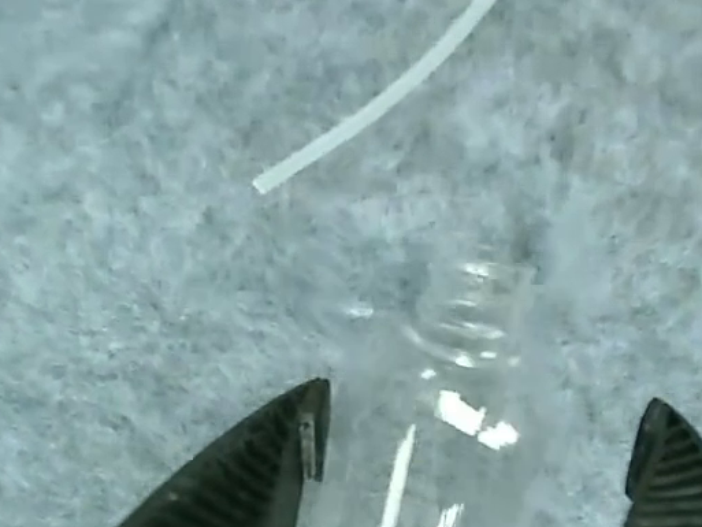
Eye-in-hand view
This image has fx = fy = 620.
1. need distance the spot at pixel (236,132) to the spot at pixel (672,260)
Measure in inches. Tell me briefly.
From the spot at pixel (236,132) to the spot at pixel (672,260) it is 3.7 inches.
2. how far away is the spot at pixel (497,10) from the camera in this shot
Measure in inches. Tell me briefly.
The distance between the lens and the spot at pixel (497,10) is 4.7 inches.
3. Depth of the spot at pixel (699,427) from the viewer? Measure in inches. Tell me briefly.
The spot at pixel (699,427) sits 5.3 inches from the camera.
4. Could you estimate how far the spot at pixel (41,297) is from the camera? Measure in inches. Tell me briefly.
Relative to the camera, the spot at pixel (41,297) sits at a depth of 5.2 inches.
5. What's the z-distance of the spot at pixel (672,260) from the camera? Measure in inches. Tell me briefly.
From the lens, the spot at pixel (672,260) is about 5.0 inches away.
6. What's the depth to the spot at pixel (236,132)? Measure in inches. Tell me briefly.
The spot at pixel (236,132) lies at roughly 4.9 inches from the camera.
